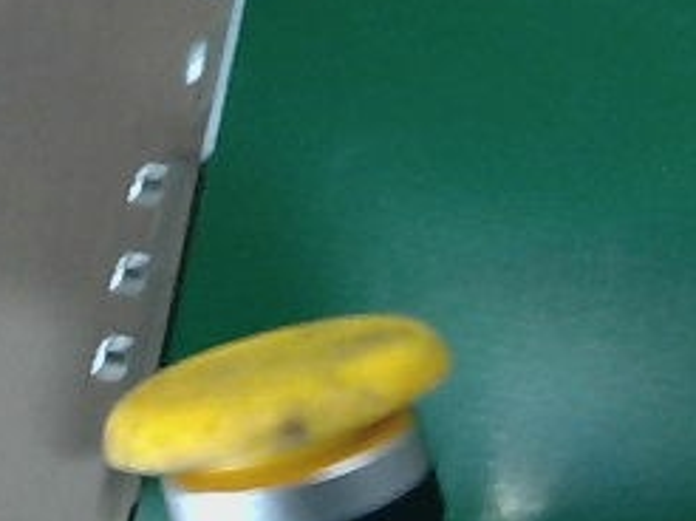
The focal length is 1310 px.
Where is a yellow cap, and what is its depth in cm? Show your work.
Pixel: (275, 400)
Edge pixels: (106, 457), (447, 354)
Span in pixels = √((447 - 106)² + (457 - 354)²) = 356 px
Physical span ≈ 4.0 cm
Distance from the camera = focal length × physical span / span in pixels = 1310 × 4.0 / 356 = 14.7 cm
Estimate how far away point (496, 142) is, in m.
0.20
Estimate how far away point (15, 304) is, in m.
0.28
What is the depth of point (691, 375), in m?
0.21
